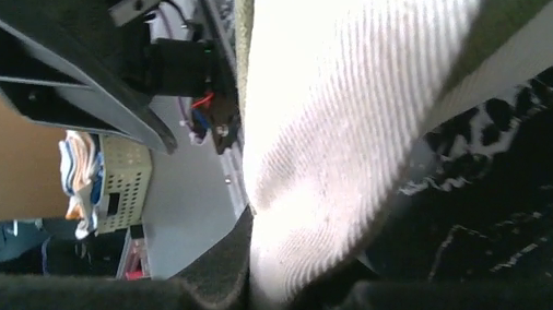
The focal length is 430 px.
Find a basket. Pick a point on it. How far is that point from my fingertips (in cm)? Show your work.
Where the fingertips would meet: at (281, 206), depth ≈ 14.9 cm
Basket: at (126, 158), depth ≈ 75.1 cm
Ahead = object depth - fingertip depth = 75.1 - 14.9 = 60.2 cm
Right of the fingertips ≈ -28.2 cm
Down from the fingertips ≈ -0.4 cm
Total distance = sqrt(ahead^2 + right^2 + down^2) = sqrt(60.2^2 + (-28.2)^2 + (-0.4)^2) = 66.5 cm
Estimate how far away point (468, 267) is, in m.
0.20
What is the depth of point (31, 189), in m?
1.23
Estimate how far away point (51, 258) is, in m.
2.52
